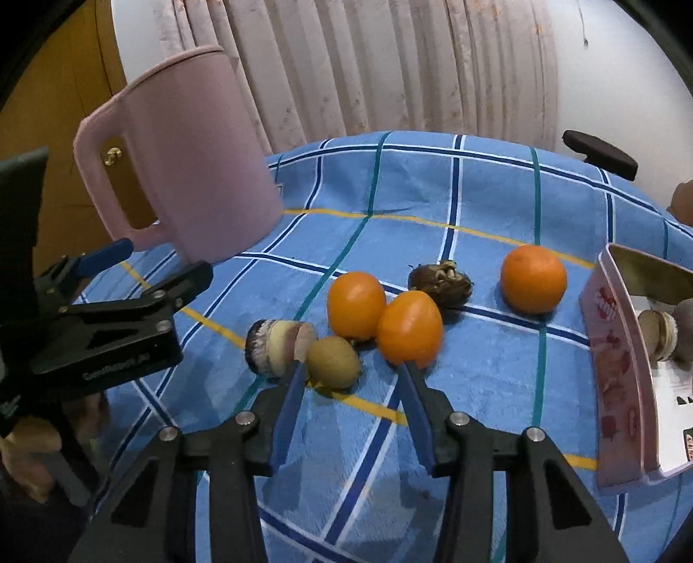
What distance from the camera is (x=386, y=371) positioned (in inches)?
5.53

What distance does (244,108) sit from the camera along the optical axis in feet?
0.651

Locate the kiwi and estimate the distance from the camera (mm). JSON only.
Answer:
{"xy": [334, 361], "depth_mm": 127}

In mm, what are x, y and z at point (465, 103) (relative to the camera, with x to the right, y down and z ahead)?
(545, -910, 909)

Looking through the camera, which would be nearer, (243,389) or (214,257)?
(243,389)

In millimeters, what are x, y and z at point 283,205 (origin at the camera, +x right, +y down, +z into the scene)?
(-78, -111, 299)

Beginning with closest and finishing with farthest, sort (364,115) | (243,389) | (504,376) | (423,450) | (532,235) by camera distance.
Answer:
(423,450), (504,376), (243,389), (532,235), (364,115)

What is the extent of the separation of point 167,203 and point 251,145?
10.0 centimetres

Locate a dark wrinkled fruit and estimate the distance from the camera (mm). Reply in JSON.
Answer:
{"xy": [441, 279], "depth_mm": 142}

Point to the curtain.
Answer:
(390,65)

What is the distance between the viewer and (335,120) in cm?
75.5

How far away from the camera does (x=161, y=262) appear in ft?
0.904

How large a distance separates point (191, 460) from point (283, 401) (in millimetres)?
38

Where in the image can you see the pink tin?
[614, 376]

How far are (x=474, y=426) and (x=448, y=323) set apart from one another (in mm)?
87

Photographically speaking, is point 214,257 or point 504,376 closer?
point 504,376

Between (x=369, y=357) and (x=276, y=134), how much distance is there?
2.787ft

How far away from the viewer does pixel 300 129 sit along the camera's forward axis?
0.733 m

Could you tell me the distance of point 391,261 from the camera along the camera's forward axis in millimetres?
198

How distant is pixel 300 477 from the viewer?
0.351ft

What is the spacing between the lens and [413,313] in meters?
0.127
